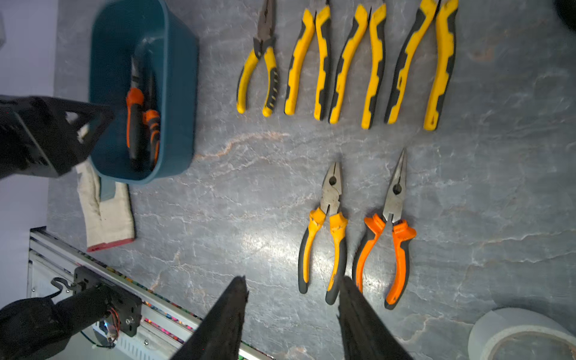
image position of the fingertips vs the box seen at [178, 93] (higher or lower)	lower
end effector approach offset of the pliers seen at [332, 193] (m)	0.145
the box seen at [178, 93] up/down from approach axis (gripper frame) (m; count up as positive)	0.057
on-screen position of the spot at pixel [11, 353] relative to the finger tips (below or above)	below
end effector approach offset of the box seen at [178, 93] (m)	0.238
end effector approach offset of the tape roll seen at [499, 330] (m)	0.047
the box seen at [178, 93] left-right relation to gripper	left
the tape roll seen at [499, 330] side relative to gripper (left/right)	right
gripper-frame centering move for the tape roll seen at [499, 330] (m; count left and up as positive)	[-0.195, -0.117]
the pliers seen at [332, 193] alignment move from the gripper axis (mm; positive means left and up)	[-50, -38]
